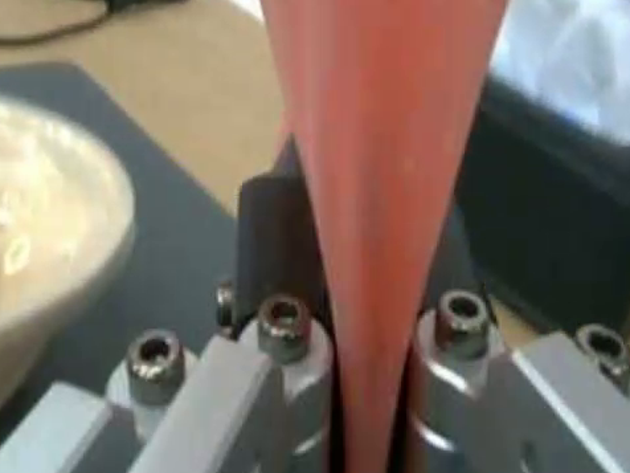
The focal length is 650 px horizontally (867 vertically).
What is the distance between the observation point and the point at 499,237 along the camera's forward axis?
0.424m

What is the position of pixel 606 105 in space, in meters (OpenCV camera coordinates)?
(0.187, -0.064, 0.415)

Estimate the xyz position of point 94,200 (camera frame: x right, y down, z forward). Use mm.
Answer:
(-89, -11, 254)

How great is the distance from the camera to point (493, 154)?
0.415m

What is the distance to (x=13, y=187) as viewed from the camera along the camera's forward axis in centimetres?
27.1

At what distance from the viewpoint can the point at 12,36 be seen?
538 mm

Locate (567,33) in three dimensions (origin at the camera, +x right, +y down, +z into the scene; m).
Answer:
(0.162, -0.098, 0.413)

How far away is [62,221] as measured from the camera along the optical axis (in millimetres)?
256

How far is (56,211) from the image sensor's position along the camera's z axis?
25.9 centimetres

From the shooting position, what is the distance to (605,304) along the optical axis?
1.302ft

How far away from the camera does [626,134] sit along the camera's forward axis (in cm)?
42.2

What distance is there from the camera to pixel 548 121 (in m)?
0.409
